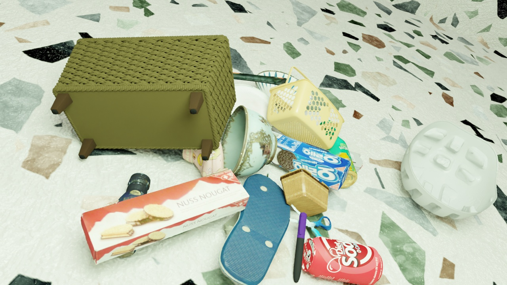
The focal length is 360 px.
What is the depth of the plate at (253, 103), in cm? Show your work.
Edges: (235, 96), (268, 103)
True size ≈ 8.5 cm
Size in the image = √((268 - 235)² + (103 - 96)²) = 34 px
Distance = focal length · true size / size in the image = 360 · 8.5 / 34 = 90.0 cm
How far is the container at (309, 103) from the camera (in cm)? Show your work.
Edges: (272, 87), (333, 145)
True size ≈ 21.4 cm
Size in the image = √((333 - 272)² + (145 - 87)²) = 84 px
Distance = focal length · true size / size in the image = 360 · 21.4 / 84 = 91.7 cm
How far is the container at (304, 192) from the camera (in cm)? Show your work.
Edges: (282, 188), (328, 188)
True size ≈ 9.9 cm
Size in the image = 328 - 282 = 46 px
Distance = focal length · true size / size in the image = 360 · 9.9 / 46 = 77.5 cm
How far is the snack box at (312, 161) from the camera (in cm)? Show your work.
Edges: (274, 133), (350, 165)
True size ≈ 19.6 cm
Size in the image = √((350 - 274)² + (165 - 133)²) = 82 px
Distance = focal length · true size / size in the image = 360 · 19.6 / 82 = 86.0 cm
